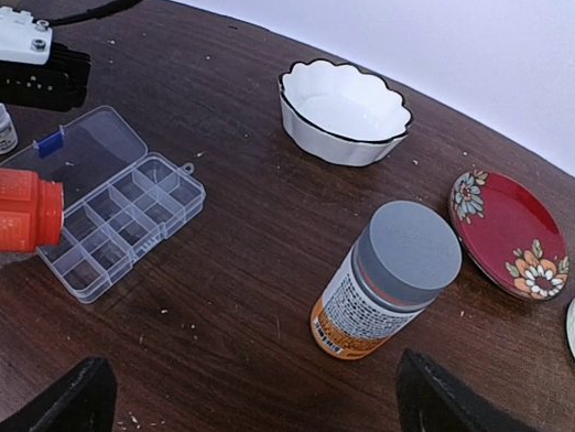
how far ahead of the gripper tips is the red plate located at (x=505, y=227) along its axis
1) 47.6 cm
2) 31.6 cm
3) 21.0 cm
3

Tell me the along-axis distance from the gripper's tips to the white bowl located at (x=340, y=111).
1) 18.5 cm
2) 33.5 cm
2

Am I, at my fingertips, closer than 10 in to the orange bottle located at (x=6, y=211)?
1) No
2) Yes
2

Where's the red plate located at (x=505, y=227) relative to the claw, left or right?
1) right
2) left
1

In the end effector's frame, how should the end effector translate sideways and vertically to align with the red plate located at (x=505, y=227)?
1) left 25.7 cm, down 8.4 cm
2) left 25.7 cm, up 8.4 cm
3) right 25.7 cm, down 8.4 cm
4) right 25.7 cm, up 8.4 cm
3

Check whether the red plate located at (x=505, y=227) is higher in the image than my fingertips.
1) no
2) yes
2

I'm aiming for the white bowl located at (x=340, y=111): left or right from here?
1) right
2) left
1

